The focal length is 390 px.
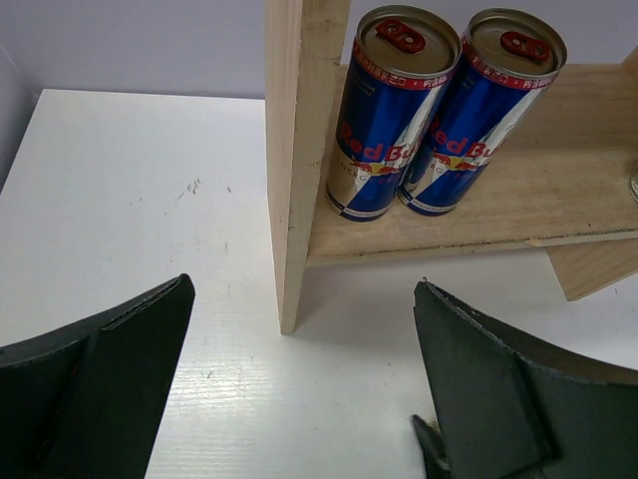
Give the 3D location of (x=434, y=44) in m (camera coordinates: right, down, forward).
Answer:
(0.058, -0.098, 0.192)

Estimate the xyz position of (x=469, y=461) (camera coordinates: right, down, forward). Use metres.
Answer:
(0.037, 0.054, 0.095)

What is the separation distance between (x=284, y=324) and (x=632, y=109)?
0.42 m

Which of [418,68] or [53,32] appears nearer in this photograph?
[418,68]

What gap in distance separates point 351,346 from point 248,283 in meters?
0.15

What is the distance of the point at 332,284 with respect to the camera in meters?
0.50

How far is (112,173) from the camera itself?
53.9 centimetres

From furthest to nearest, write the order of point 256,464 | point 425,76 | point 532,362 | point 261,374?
1. point 261,374
2. point 256,464
3. point 425,76
4. point 532,362

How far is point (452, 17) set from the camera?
0.51 metres

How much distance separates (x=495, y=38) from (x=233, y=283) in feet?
1.25

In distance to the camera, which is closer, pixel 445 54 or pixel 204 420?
pixel 445 54

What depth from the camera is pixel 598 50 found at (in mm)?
576

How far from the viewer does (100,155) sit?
551 mm

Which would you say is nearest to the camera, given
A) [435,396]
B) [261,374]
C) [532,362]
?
[532,362]

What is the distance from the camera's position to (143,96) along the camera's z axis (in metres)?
0.61

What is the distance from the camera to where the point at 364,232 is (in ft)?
0.96

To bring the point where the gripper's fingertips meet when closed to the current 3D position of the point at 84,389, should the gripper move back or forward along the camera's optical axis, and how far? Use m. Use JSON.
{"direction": "back", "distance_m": 0.066}

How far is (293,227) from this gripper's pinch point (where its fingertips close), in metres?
0.09

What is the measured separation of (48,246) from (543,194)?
21.72 inches

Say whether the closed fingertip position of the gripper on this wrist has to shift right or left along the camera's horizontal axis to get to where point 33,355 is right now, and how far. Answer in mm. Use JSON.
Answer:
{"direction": "left", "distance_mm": 50}

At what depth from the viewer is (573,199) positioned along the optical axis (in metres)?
0.33

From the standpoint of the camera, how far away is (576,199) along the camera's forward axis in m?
0.33

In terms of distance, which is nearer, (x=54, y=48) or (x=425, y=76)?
(x=425, y=76)

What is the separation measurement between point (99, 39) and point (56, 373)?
0.60 metres

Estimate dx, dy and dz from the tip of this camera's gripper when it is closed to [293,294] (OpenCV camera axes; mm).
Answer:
(-15, 28, 189)

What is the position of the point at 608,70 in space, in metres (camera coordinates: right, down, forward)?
(0.311, -0.183, 0.412)

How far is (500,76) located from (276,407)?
37.9cm
